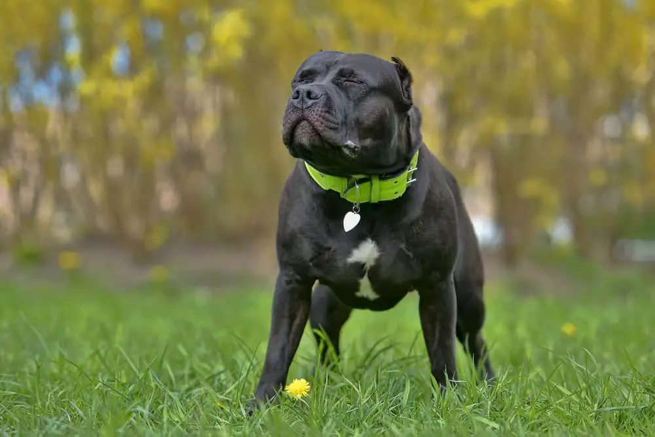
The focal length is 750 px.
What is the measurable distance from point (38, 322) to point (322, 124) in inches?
123

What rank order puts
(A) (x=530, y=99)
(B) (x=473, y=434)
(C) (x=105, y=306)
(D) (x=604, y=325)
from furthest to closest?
(A) (x=530, y=99), (C) (x=105, y=306), (D) (x=604, y=325), (B) (x=473, y=434)

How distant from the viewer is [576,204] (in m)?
8.33

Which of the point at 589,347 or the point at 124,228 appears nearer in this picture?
the point at 589,347

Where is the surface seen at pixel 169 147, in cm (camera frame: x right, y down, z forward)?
(-158, -71, 752)

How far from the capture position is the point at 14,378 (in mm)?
2979

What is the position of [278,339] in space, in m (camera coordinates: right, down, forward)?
(-0.17, 0.42, 2.64)

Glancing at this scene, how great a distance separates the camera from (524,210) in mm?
7988

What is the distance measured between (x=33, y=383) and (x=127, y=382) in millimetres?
354

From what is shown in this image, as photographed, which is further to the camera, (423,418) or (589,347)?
(589,347)

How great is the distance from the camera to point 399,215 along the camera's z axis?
2598mm

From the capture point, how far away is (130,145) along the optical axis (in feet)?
25.5

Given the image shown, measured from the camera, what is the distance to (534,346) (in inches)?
155

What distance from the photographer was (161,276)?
764 centimetres

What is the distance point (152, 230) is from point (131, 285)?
0.67 m

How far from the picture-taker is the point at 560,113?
8.05 meters

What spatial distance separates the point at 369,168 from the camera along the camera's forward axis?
2.57 m

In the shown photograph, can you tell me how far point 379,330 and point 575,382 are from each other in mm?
2323

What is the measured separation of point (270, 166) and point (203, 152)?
2.50 feet

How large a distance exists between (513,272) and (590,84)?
2.15 m

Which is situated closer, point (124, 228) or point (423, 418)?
point (423, 418)

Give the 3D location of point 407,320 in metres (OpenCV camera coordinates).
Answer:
(0.57, 0.74, 5.42)

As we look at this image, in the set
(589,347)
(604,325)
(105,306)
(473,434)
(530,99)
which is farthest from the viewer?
(530,99)
